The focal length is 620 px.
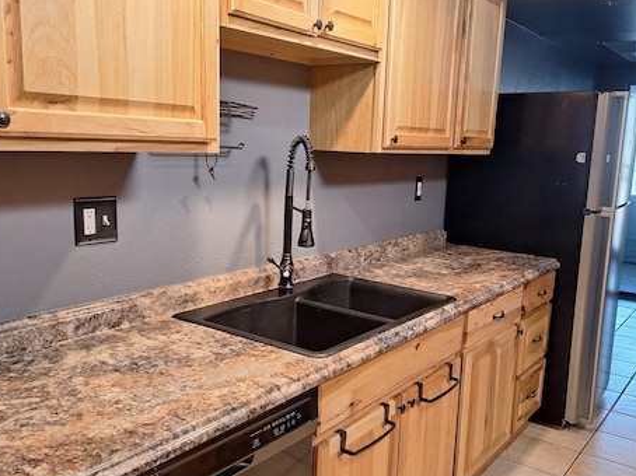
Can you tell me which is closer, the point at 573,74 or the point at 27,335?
the point at 27,335

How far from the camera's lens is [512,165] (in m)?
3.05

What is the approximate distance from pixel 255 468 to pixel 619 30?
3823 mm

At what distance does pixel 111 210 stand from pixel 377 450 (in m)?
0.98

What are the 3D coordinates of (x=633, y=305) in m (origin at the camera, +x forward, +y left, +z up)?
(5.61, -2.92, -0.63)

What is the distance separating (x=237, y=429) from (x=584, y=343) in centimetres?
232

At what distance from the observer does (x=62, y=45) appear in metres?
1.16

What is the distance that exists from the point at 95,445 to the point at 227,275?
1.03 m

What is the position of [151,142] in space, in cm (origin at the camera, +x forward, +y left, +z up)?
(135, 36, 21)

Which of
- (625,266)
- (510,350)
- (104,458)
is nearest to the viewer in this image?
(104,458)

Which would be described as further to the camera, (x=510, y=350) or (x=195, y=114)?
(x=510, y=350)

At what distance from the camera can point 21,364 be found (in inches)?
54.7

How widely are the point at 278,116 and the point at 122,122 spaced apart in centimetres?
95

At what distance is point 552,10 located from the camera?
3403 mm

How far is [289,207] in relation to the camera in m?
2.07

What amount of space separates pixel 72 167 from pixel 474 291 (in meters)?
1.39

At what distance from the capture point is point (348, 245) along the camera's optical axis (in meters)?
2.60

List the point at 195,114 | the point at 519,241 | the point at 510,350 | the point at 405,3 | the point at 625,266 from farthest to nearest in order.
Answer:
the point at 625,266
the point at 519,241
the point at 510,350
the point at 405,3
the point at 195,114

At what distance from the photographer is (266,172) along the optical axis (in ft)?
7.06

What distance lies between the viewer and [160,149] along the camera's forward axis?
4.54ft

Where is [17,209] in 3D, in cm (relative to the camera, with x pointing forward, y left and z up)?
(147, 70, 7)

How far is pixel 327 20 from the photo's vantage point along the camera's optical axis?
5.92 feet
